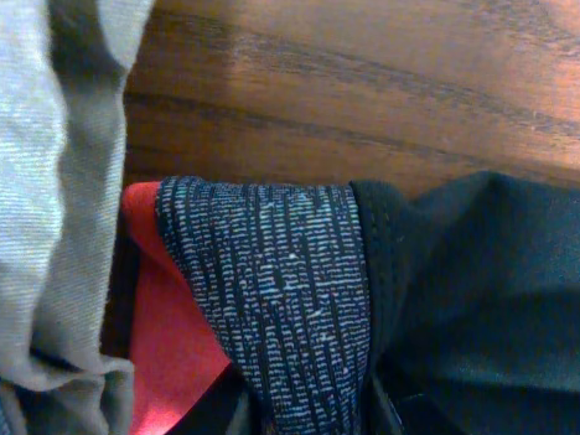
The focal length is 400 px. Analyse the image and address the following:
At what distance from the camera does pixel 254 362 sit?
0.232 feet

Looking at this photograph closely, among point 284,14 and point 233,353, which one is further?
point 284,14

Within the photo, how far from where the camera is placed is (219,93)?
96 mm

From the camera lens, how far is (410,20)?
0.298 feet

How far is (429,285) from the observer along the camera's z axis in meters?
0.089

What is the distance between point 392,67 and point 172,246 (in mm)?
63

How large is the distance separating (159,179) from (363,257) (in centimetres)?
5.4

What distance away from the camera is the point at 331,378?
0.234 feet

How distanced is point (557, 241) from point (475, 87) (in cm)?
4.0

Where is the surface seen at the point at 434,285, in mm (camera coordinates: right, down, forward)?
(33, 15, 89)

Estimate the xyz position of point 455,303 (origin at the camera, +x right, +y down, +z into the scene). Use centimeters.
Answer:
(3.8, 2.0, 8.9)

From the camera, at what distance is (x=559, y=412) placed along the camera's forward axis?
3.63 inches

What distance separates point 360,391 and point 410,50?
0.075m

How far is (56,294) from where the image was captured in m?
0.053

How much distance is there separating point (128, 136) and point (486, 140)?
85mm

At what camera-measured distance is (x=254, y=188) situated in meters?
0.076

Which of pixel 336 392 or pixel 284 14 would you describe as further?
pixel 284 14

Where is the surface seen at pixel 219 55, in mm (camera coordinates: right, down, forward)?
(-16, -38, 95)

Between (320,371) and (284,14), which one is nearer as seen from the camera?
(320,371)

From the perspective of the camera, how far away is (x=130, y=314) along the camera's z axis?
0.097m

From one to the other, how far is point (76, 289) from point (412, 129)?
0.075 meters
